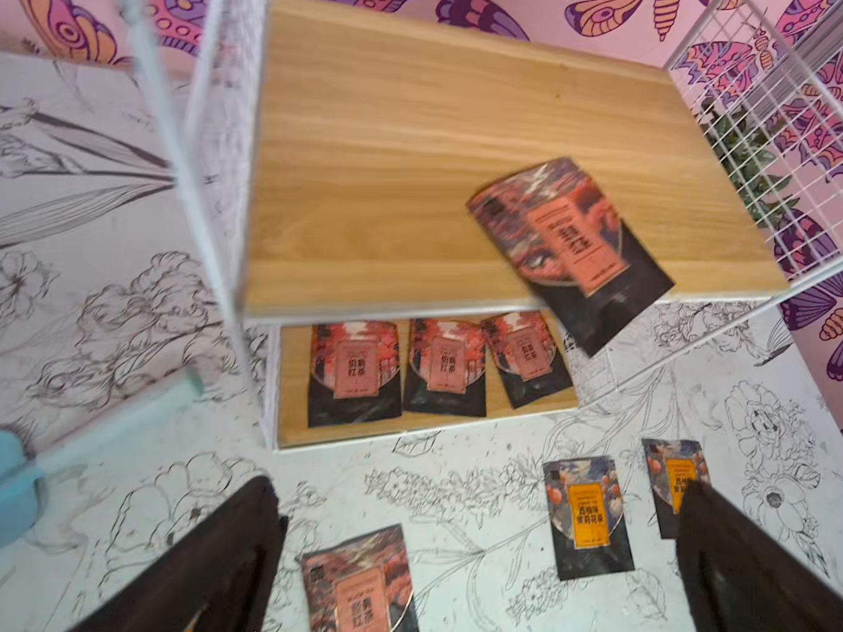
The gap from the gripper tips to the bottom board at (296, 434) is around 29.1 cm.
